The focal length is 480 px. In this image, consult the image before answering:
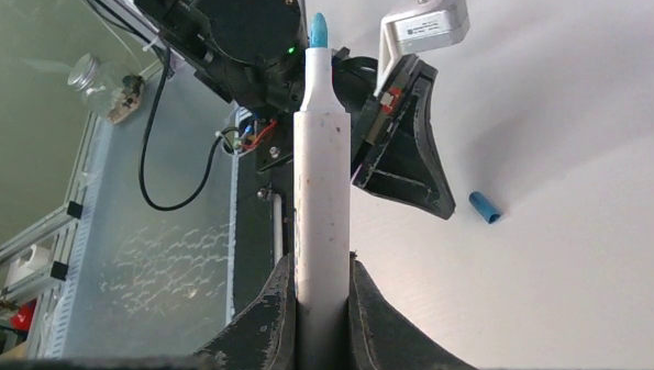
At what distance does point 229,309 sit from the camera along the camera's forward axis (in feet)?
1.709

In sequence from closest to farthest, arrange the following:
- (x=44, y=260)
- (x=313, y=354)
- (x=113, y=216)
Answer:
1. (x=313, y=354)
2. (x=113, y=216)
3. (x=44, y=260)

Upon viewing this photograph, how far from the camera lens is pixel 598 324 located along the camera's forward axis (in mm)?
314

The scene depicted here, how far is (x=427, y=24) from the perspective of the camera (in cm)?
29.5

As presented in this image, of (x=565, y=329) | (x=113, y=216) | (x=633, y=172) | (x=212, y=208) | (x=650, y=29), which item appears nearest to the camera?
(x=565, y=329)

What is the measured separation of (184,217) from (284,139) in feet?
0.613

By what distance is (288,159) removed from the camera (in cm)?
57.6

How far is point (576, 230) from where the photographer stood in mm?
352

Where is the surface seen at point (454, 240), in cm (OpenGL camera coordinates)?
(11.0, -4.9, -40.6)

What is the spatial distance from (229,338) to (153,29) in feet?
2.939

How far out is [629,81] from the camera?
0.385m

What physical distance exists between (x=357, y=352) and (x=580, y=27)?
457mm

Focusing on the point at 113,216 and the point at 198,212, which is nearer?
the point at 198,212

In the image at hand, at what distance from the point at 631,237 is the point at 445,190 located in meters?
0.134

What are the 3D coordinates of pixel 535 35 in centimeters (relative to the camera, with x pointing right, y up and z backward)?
(20.1, 14.3, -46.3)

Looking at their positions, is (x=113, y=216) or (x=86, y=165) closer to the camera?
(x=113, y=216)

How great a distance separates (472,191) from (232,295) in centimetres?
28.4

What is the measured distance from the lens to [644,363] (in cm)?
28.8

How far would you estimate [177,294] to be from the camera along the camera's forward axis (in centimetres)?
58.4

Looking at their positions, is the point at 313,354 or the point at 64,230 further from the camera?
the point at 64,230

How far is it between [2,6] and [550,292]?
1650mm

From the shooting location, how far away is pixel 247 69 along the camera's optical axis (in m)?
0.306

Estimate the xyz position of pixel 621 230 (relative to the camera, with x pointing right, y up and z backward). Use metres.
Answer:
(0.211, -0.032, -0.335)
